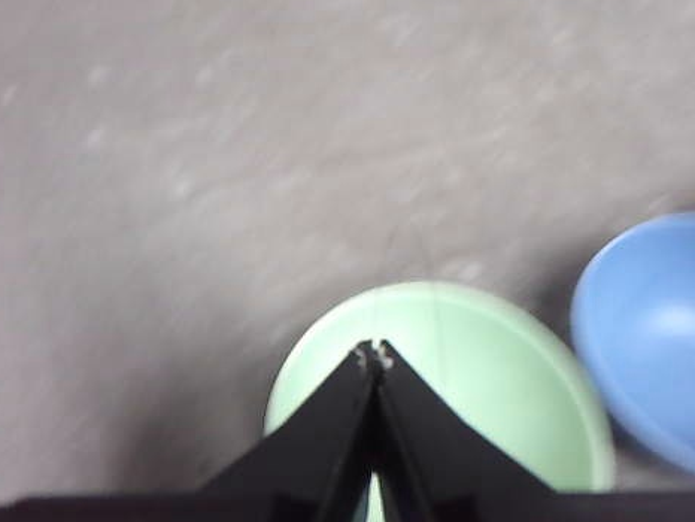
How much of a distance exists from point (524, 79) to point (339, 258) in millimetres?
271

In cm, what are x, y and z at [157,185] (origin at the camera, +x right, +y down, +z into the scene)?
(-13.8, -5.5, 49.6)

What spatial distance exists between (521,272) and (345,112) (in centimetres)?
20.2

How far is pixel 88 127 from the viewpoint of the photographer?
528 mm

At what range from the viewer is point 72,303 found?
431 millimetres

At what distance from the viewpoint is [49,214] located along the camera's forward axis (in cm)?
47.4

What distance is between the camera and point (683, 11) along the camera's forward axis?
69.4cm

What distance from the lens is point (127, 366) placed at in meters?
0.407

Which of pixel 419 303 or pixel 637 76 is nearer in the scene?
pixel 419 303

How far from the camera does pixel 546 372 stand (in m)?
0.338

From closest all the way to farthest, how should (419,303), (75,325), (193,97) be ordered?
(419,303)
(75,325)
(193,97)

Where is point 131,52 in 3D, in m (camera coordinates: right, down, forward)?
(-0.186, -0.181, 0.588)

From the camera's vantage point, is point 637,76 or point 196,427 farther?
point 637,76

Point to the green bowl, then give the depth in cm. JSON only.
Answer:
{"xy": [480, 384], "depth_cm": 37.1}

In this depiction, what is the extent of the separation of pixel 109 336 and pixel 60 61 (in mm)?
282

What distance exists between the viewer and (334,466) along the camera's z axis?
0.287 ft

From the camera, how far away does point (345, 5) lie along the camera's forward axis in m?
0.657

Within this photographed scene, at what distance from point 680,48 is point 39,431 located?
64.1 centimetres
